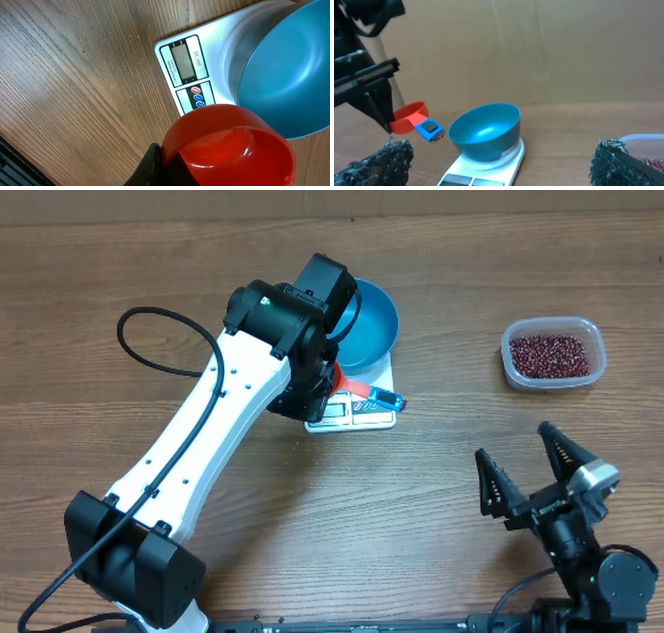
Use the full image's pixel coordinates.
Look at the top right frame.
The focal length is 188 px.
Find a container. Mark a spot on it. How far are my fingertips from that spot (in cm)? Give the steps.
Where the fingertips would meet: pixel (504, 151), depth: about 9.5 cm
Container: pixel (660, 144), depth: about 30.0 cm
Ahead = object depth - fingertip depth = 30.0 - 9.5 = 20.5 cm
Right of the fingertips: about 25.1 cm
Down from the fingertips: about 6.5 cm
Total distance = sqrt(ahead^2 + right^2 + down^2) = sqrt(20.5^2 + 25.1^2 + 6.5^2) = 33.1 cm
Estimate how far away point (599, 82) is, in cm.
57.2
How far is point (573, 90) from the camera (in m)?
0.613
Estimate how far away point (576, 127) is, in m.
0.495
